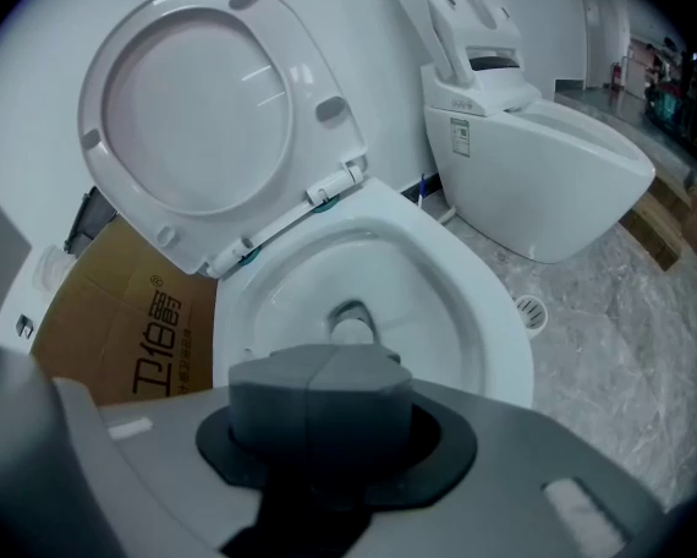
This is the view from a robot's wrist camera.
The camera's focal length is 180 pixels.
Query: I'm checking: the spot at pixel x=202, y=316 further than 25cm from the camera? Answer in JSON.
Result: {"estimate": true}
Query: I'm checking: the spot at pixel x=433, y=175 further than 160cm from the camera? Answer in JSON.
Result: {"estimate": false}
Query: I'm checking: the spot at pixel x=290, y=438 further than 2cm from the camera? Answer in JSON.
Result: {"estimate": true}
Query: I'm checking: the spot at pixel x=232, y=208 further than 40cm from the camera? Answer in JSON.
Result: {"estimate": false}
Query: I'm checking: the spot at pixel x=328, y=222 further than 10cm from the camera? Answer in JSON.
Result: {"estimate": true}
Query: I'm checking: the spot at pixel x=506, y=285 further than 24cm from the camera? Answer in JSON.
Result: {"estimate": true}
